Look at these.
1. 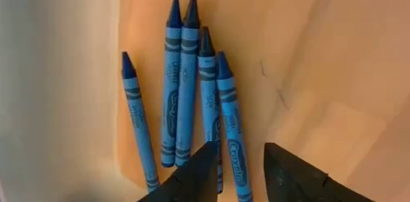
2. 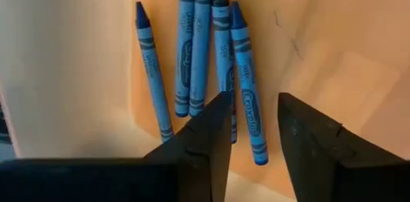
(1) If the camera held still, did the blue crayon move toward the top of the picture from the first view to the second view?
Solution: yes
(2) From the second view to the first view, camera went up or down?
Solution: up
